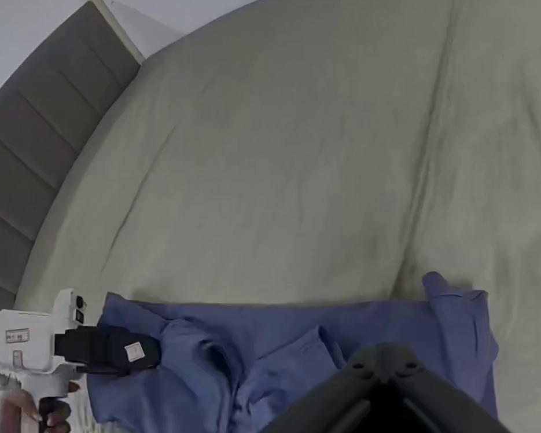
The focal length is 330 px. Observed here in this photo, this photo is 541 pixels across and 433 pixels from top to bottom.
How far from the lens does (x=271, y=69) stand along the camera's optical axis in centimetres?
58.3

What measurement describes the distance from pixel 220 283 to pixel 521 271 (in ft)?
0.996

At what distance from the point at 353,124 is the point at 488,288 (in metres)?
0.258

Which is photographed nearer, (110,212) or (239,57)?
(110,212)

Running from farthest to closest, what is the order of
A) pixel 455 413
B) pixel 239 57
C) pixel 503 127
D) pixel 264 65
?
pixel 239 57 → pixel 264 65 → pixel 503 127 → pixel 455 413

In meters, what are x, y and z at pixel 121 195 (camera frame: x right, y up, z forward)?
(-0.295, 0.039, 0.619)

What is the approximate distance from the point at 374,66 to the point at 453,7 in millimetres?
222

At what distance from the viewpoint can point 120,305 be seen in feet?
1.313

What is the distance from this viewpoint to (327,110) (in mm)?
432

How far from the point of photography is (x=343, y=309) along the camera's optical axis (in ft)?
0.889

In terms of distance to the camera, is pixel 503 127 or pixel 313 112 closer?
pixel 503 127

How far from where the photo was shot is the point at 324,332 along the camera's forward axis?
0.262 m

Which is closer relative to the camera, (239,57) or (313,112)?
(313,112)

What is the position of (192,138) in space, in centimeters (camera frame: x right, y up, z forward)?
(-14.5, 13.6, 58.2)

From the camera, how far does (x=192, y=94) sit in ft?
2.317

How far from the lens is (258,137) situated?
47.4 cm

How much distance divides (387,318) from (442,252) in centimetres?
7.5

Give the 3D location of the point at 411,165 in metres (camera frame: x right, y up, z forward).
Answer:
(0.144, 0.054, 0.315)

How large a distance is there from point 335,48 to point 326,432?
57.8 cm

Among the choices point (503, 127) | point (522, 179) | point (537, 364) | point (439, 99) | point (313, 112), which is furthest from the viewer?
point (313, 112)

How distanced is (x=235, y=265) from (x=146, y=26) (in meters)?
1.227

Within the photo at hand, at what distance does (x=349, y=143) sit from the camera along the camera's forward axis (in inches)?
14.85

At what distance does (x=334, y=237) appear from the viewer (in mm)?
320
